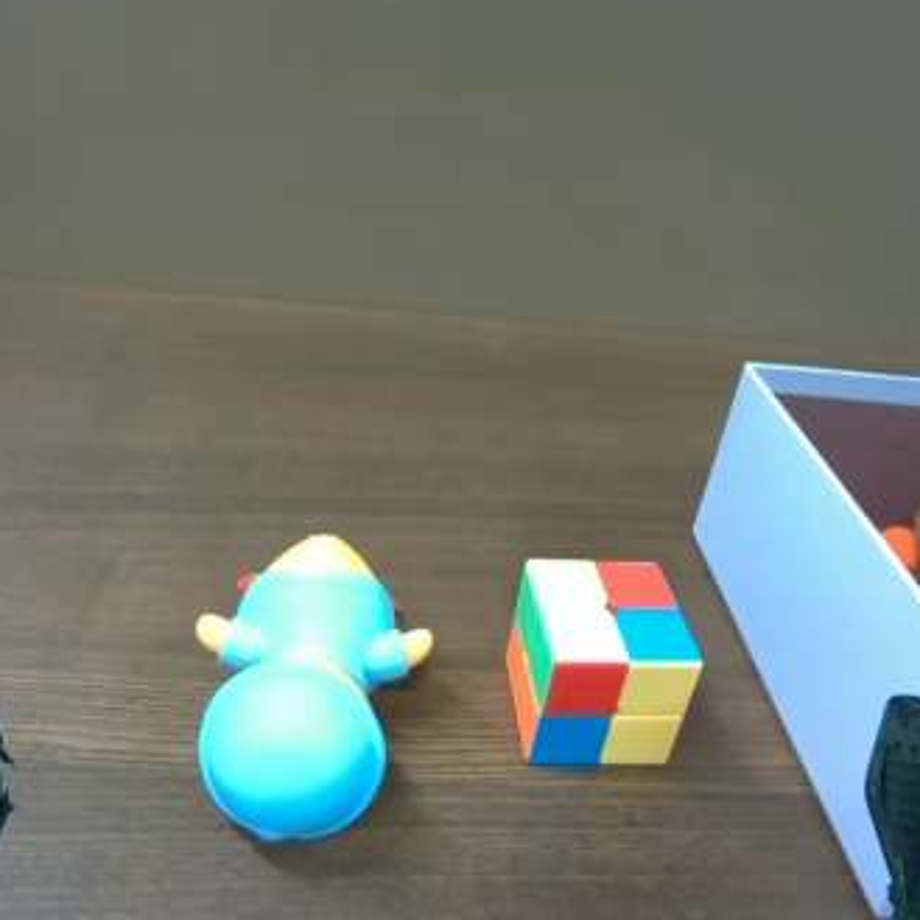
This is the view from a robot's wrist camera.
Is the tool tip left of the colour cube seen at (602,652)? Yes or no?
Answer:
Yes
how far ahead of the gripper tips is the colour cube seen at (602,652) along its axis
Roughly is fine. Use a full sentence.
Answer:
Looking down the gripper's axis, the fingertips are behind the colour cube seen at (602,652) by 6 in.
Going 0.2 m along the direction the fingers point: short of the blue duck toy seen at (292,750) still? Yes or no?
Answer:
No
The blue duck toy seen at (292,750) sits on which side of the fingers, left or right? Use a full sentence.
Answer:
From the hand's current position, the blue duck toy seen at (292,750) is to the left.
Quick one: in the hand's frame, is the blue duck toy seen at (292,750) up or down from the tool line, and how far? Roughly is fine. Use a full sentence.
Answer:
The up/down move of the end effector in its own frame that lines it up with the blue duck toy seen at (292,750) is 5 in down.
